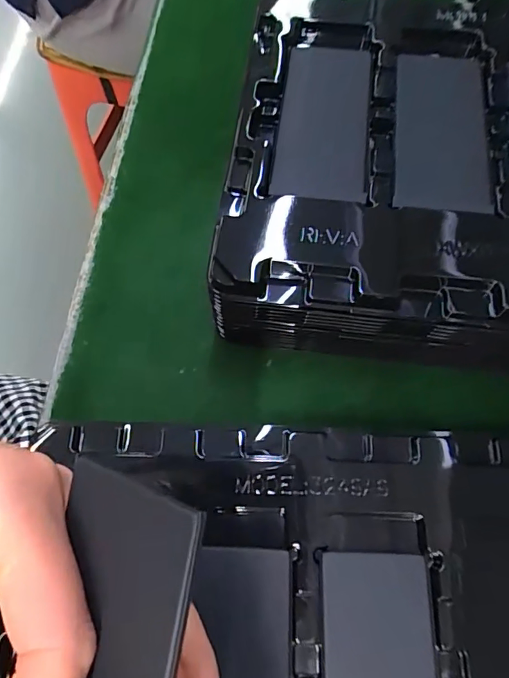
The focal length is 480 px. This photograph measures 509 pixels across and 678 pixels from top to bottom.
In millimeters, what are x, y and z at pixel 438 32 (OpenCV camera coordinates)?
(108, -179, 278)

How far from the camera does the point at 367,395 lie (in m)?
0.266

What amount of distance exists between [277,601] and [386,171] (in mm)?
213

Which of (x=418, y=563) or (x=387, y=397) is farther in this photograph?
(x=387, y=397)

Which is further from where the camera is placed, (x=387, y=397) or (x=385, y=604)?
(x=387, y=397)

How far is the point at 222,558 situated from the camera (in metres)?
0.218

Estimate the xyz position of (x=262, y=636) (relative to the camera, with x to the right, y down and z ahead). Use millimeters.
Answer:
(4, 130, 207)

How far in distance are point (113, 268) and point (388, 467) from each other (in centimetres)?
19.8

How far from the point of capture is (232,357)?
0.903 ft

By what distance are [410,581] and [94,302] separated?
0.225m

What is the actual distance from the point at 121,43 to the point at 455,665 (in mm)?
757

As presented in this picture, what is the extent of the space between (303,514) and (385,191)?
0.161 metres

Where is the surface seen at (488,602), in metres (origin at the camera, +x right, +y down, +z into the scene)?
(0.104, 0.117, 0.210)

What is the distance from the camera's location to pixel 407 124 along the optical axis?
0.255 meters

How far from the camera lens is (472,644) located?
20.5 centimetres

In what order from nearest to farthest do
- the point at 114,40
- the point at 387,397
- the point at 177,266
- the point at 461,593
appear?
the point at 461,593
the point at 387,397
the point at 177,266
the point at 114,40

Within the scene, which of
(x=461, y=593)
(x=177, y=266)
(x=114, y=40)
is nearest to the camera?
(x=461, y=593)

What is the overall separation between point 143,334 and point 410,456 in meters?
0.162

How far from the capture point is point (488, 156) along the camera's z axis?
0.806 feet

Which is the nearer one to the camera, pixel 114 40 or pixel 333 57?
pixel 333 57

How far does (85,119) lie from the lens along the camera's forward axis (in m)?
0.882

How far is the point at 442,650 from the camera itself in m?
0.205

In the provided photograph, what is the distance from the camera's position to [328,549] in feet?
0.717
